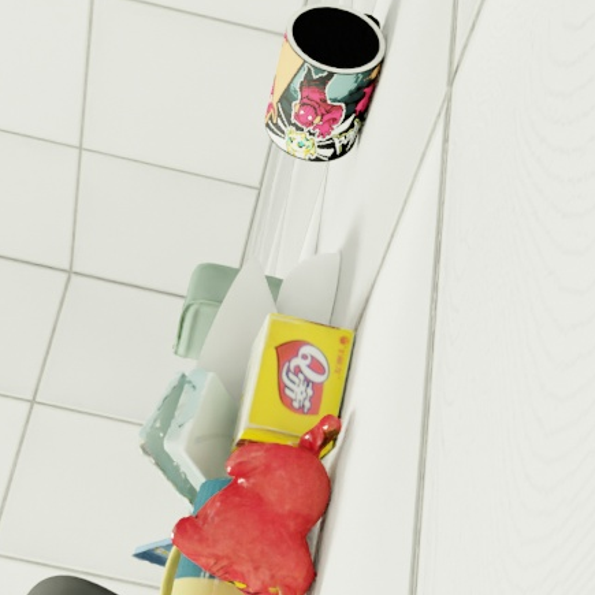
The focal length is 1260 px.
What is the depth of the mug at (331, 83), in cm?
105.6
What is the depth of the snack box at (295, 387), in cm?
86.1
